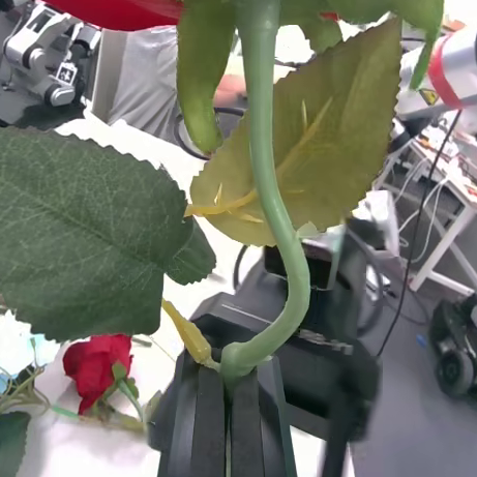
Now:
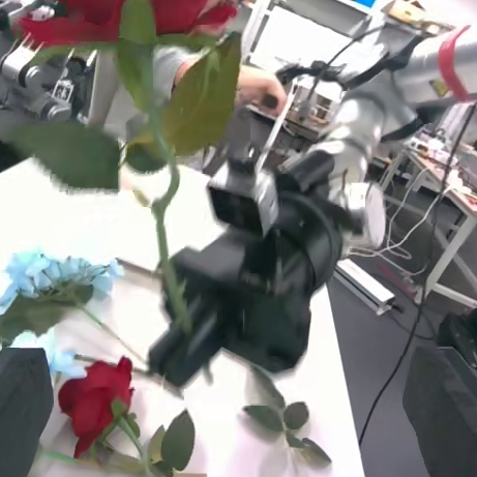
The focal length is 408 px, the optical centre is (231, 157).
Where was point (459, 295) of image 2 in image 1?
[454, 283]
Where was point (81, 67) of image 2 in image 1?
[84, 50]
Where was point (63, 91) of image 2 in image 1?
[67, 74]
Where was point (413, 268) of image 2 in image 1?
[409, 255]
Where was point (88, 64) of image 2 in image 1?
[91, 47]
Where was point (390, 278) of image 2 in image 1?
[387, 265]
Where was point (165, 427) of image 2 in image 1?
[162, 392]
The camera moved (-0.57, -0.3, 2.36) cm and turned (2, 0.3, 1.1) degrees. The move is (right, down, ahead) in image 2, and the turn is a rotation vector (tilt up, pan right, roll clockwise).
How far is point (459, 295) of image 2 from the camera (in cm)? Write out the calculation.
In image 1: (454, 283)
Lens distortion: small
Without the rotation = (454, 283) rotated by (-2, -0.3, -1.1) degrees = (456, 294)
Shift in x = 456 - 459 = -3 px, too small to triangulate
Estimated depth ≈ 260.1 cm
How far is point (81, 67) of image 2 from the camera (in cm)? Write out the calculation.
In image 1: (84, 50)
Lens distortion: small
Without the rotation = (84, 50) rotated by (-2, -0.3, -1.1) degrees = (81, 68)
Shift in y = 68 - 67 = 1 px, too small to triangulate
Estimated depth ≈ 207.6 cm
